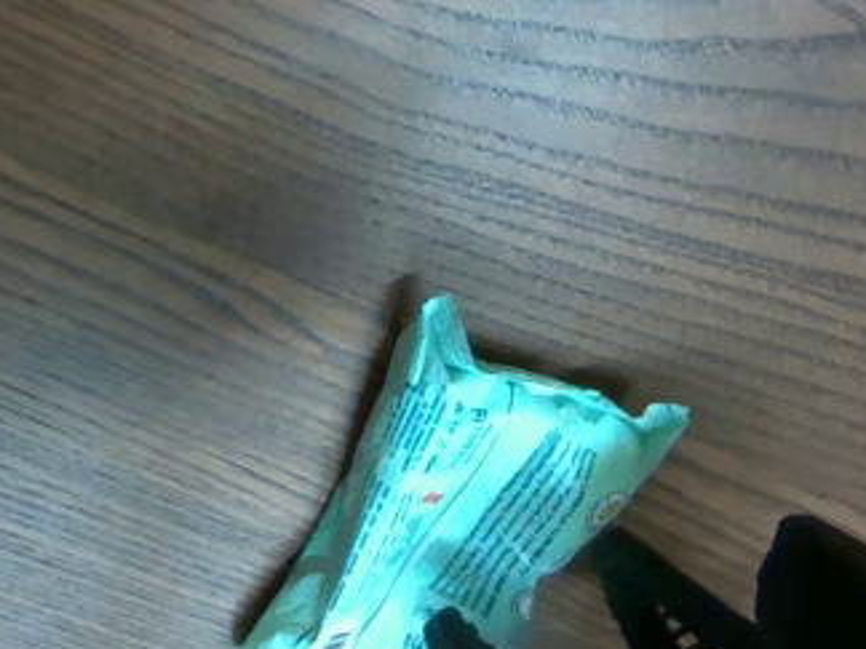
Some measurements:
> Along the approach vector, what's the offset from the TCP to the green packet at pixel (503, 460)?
97 mm
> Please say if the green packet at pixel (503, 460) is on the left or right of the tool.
Right
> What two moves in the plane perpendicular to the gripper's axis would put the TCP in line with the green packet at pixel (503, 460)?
Right: 40 mm, then down: 68 mm
